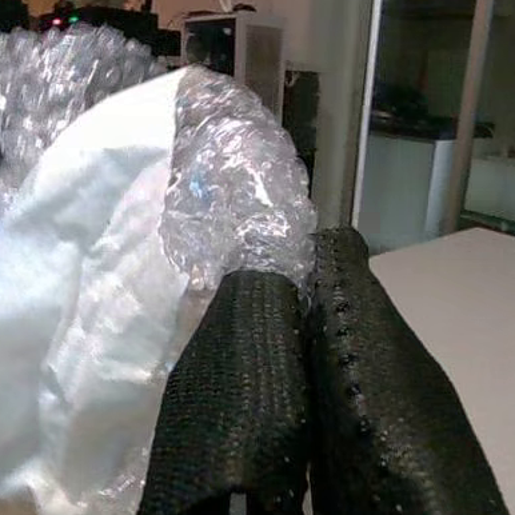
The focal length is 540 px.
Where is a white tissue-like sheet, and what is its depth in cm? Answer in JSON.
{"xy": [46, 392], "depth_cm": 10.6}
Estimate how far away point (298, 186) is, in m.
0.104
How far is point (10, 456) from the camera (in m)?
0.109
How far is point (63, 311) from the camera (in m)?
0.109
